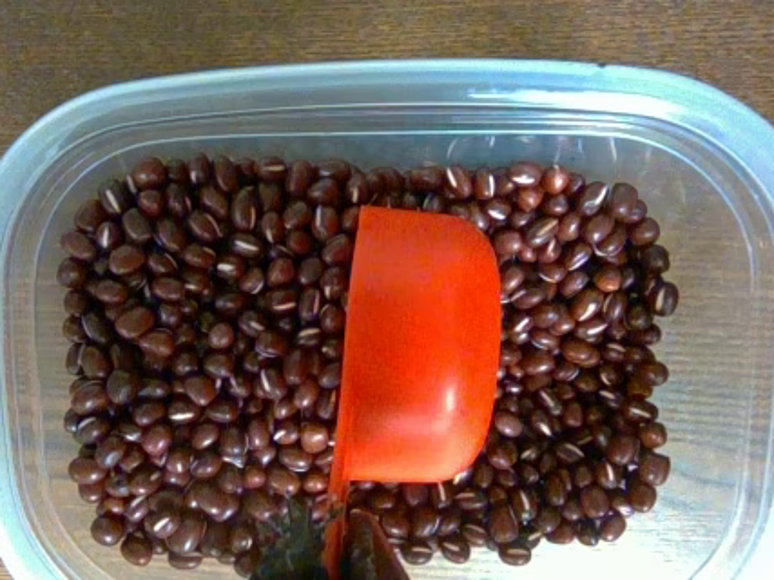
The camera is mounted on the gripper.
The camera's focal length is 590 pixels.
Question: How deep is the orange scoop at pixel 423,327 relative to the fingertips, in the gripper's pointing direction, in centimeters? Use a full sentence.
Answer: Along where the gripper points, the separation between its tips and the orange scoop at pixel 423,327 is 2.5 cm.

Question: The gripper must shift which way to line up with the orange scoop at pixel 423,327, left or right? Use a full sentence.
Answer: In this image, the orange scoop at pixel 423,327 sits on the gripper's right.

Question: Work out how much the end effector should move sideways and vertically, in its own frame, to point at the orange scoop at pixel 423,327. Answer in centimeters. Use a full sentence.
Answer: Aligning the claw with the orange scoop at pixel 423,327 in the gripper frame takes 1.5 cm to the right and 2.6 cm up.

